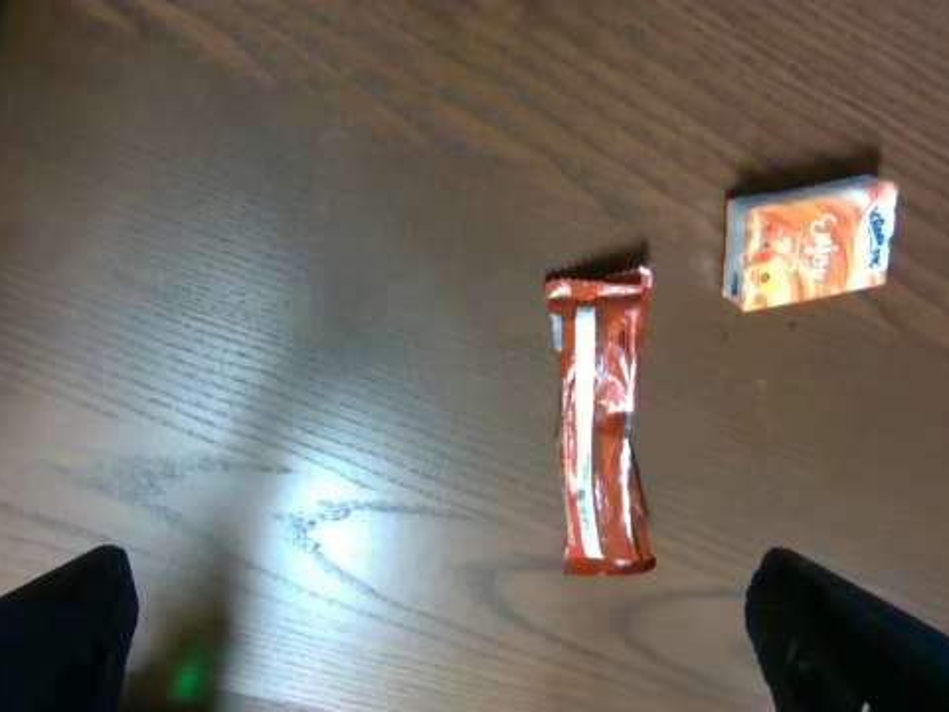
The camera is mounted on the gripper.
Roughly how long would you say the orange packet @ (811, 234) is?
75 millimeters or so.
Is the orange packet @ (811, 234)'s width bigger than 39 millimeters? Return a boolean.
true
